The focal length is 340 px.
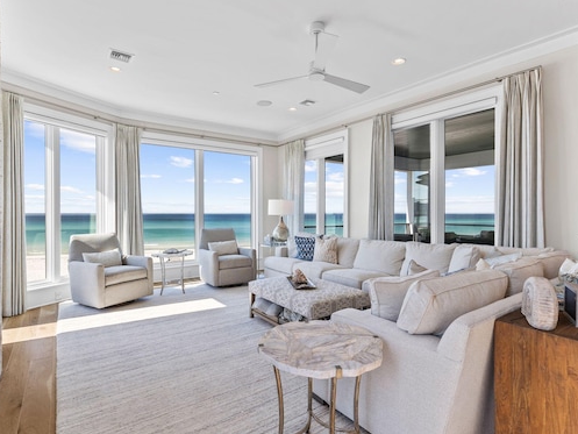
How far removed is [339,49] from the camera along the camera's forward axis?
336 centimetres

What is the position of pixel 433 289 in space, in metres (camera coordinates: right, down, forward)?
(0.68, 0.34, 1.63)

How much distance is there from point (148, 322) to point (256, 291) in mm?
1241

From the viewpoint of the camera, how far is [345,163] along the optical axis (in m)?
5.47

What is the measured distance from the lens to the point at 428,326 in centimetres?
162

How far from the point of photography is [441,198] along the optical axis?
4.36 meters

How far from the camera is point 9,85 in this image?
13.0ft

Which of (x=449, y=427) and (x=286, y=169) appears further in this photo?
(x=286, y=169)

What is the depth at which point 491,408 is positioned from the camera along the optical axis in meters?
1.70

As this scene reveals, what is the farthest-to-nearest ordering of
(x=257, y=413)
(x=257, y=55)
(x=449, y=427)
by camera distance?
(x=257, y=55) > (x=257, y=413) > (x=449, y=427)

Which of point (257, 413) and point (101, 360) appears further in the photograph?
point (101, 360)

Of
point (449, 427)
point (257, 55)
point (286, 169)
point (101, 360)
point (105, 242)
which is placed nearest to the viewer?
point (449, 427)

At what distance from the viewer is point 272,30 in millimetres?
2998

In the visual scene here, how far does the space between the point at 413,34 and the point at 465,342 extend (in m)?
2.74

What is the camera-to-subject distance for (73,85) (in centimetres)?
430

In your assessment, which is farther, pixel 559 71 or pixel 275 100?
pixel 275 100

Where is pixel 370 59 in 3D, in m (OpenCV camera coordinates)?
(0.85, -1.64, 3.60)

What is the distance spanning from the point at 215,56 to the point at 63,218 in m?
3.21

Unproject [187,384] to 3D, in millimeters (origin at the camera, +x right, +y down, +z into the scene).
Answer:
(-714, 1181, 2408)

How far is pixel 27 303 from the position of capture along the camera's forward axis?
13.8ft

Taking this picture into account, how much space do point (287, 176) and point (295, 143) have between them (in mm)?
650

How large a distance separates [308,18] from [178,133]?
3738 mm

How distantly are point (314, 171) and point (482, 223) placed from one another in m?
3.14
